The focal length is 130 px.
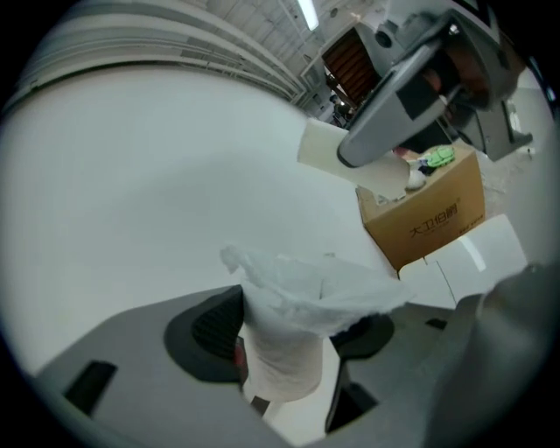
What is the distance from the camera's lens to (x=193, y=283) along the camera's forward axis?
157mm

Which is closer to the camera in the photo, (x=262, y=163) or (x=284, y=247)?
(x=284, y=247)

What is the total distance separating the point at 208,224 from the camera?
8.41 inches

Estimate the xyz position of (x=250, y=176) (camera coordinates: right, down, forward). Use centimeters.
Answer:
(-8.1, -12.4, 34.0)

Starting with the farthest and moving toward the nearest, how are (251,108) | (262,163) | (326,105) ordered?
1. (326,105)
2. (251,108)
3. (262,163)

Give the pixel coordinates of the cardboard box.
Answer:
[429, 213]

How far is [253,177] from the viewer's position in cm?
34.5

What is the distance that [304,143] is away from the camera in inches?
4.00

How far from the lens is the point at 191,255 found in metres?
0.17

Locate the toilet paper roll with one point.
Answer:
[281, 355]

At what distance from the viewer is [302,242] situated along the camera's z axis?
33.2 centimetres

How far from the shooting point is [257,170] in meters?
0.37

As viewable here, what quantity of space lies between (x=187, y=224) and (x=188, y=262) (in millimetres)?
64

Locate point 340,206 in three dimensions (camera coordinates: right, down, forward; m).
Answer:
(0.310, -0.083, 0.641)

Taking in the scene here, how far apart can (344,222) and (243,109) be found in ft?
2.63

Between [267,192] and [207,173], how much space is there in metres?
0.15

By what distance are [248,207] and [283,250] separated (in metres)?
0.12

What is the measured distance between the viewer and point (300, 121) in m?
1.42

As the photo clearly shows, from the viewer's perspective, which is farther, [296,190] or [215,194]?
[296,190]
